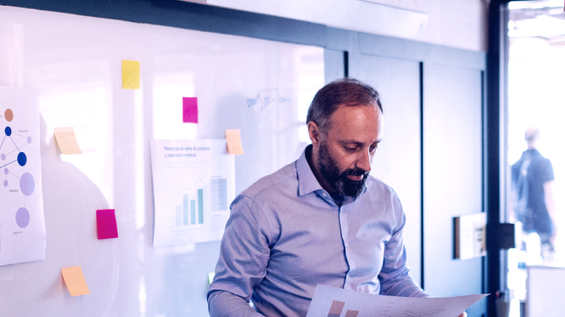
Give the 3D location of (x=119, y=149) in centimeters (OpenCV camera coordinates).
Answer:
(-56, -3, 327)

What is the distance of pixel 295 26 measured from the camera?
4.10 m

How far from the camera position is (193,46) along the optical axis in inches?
141

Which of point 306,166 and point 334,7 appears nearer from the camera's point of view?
point 306,166

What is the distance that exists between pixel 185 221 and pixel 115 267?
14.9 inches

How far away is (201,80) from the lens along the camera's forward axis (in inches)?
143

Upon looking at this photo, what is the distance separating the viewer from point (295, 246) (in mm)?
3034

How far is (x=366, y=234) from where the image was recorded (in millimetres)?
3208

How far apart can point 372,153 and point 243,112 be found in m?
0.87

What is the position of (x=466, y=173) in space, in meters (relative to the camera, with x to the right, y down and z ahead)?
(1.08, 0.09, 5.46)

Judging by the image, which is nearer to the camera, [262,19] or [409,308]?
[409,308]

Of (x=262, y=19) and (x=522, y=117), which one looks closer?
(x=262, y=19)

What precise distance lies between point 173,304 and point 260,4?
126 cm

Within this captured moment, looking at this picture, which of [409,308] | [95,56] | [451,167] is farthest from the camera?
[451,167]

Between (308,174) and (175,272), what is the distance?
73 cm

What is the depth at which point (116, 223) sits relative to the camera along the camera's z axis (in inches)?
128

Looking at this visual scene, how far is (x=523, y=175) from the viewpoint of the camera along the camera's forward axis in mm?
5642

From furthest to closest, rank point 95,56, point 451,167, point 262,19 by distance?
point 451,167
point 262,19
point 95,56

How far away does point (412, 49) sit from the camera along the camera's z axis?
4.94 m

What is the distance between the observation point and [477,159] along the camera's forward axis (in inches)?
220

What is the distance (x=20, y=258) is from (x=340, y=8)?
1.99m

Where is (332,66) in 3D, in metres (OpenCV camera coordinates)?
(0.23, -0.42, 4.35)

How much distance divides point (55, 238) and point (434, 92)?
2690 millimetres
